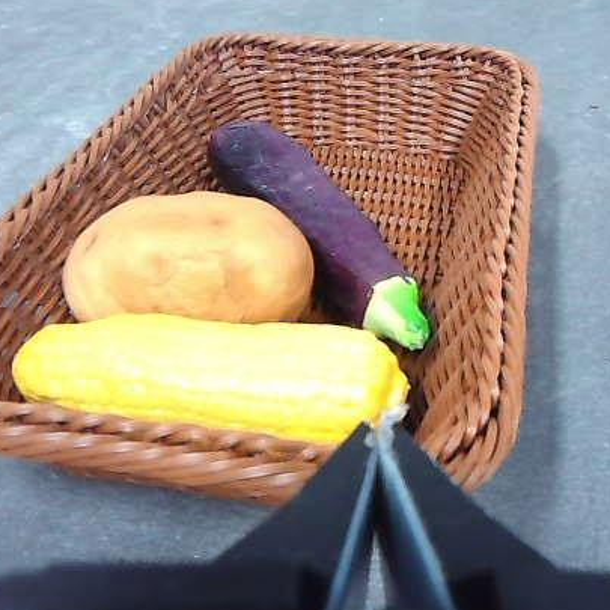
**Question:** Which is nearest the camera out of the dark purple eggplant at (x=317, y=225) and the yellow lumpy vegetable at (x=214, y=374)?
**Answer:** yellow lumpy vegetable

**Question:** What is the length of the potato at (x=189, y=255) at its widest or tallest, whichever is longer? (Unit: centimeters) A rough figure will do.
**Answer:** 9

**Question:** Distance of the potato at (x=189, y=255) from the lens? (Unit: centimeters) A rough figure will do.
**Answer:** 23

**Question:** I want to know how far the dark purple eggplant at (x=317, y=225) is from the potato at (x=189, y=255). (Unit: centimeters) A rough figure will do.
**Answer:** 6

